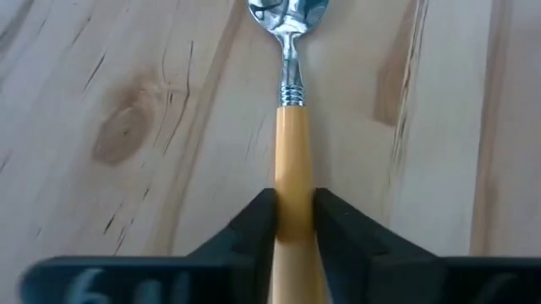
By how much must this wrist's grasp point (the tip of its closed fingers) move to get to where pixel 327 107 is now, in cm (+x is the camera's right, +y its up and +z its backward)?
(1.2, 3.8, -0.1)

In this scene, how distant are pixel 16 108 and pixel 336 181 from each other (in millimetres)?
115

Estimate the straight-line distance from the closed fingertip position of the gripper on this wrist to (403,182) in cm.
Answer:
4.4

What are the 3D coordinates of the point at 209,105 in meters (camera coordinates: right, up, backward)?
(-0.024, 0.019, -0.103)

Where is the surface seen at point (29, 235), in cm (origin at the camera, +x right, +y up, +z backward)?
(-7.8, -2.6, -8.7)

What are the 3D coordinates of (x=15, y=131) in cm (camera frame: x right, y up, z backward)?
(-8.6, 0.8, -9.1)

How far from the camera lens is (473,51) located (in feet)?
0.42

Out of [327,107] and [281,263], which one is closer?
[281,263]

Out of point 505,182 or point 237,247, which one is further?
point 505,182

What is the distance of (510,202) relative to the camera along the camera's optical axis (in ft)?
0.38

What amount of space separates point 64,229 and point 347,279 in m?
0.09

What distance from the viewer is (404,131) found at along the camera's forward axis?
0.11m

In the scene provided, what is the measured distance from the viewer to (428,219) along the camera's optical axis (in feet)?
0.36

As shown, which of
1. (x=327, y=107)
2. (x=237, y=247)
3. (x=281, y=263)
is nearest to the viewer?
(x=237, y=247)

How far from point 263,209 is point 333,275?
0.094 ft

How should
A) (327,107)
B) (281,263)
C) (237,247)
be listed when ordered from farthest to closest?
(327,107) → (281,263) → (237,247)

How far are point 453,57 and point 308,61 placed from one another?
70 millimetres

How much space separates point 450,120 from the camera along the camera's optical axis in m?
0.12

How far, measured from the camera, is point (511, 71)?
5.09 inches

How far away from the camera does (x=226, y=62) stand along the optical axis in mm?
107

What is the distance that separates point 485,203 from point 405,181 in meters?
0.04

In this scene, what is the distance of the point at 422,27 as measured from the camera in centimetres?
12.5

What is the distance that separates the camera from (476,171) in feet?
0.38

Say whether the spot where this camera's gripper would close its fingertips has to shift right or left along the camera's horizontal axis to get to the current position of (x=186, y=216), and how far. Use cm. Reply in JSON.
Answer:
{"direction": "left", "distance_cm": 4.0}

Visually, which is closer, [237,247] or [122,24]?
[237,247]

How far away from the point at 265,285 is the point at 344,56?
94mm

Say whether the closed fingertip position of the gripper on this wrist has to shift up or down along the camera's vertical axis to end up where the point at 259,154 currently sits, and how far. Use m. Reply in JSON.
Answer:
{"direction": "up", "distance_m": 0.019}
